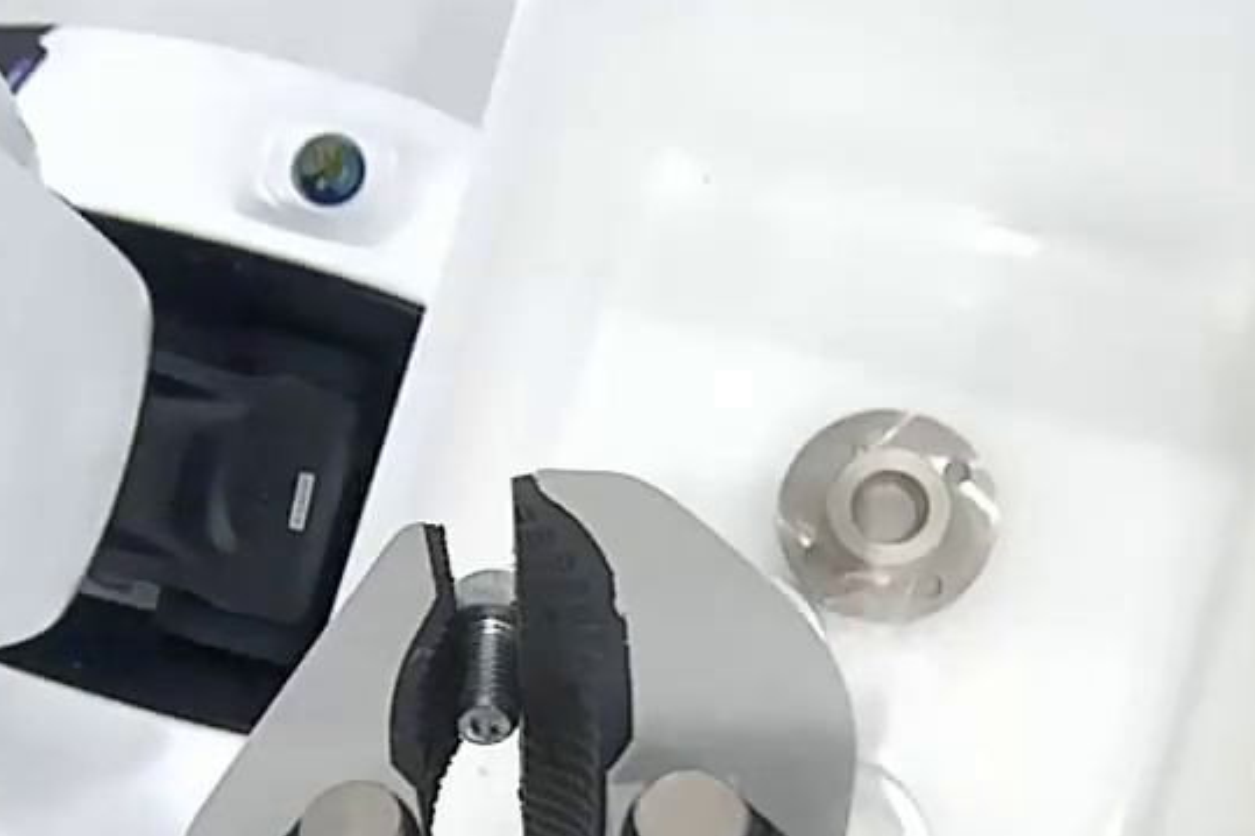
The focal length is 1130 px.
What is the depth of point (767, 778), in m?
0.10
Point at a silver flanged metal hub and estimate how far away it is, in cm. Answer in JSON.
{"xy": [890, 511], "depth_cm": 28.1}
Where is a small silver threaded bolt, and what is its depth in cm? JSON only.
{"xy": [483, 653], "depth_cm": 12.4}
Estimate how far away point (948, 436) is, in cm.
28.4
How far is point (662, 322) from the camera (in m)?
0.32
